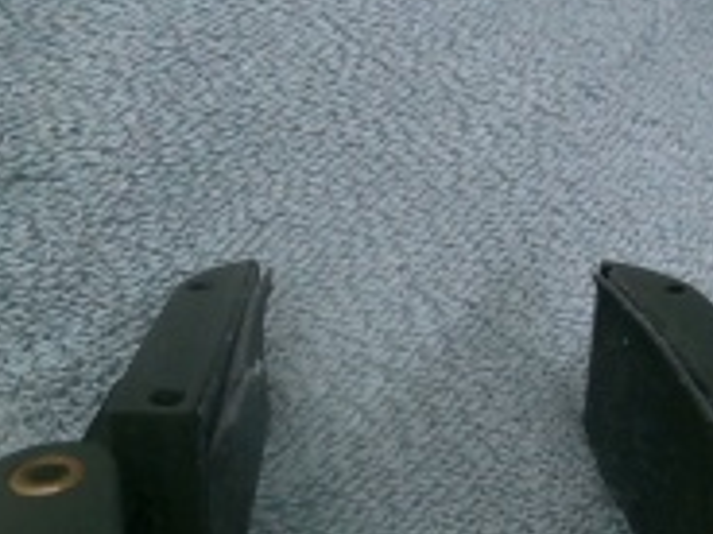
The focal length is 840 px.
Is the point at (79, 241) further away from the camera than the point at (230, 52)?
No
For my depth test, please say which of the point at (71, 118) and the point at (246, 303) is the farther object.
The point at (71, 118)
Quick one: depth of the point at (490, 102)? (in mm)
Approx. 144mm
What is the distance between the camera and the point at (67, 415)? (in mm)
Approx. 91mm
